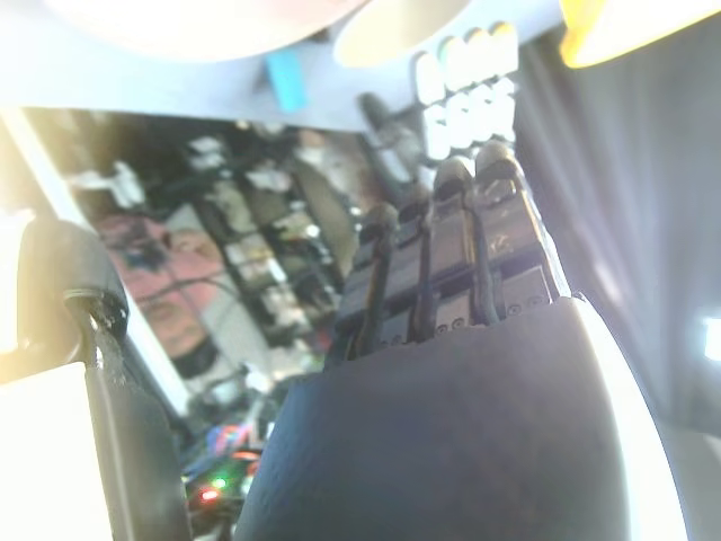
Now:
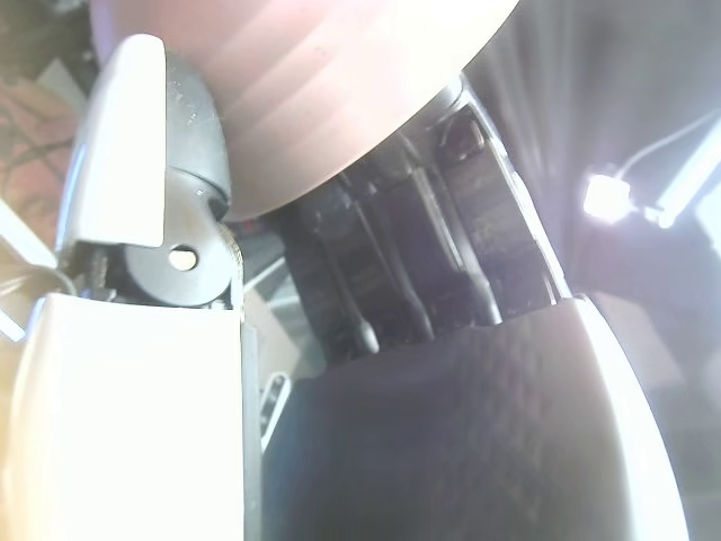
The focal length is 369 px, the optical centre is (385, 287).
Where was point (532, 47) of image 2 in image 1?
[613, 191]
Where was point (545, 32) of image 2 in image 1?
[626, 178]
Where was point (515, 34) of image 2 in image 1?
[595, 180]
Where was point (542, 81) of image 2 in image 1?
[627, 220]
